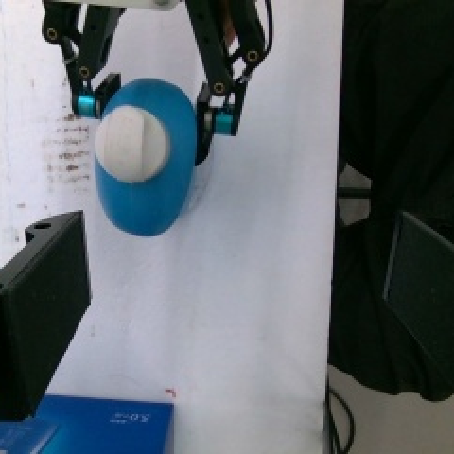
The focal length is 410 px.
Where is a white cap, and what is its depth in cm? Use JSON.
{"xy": [131, 142], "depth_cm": 17.9}
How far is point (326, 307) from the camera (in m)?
0.381
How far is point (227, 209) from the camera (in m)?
0.376
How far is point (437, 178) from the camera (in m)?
0.364
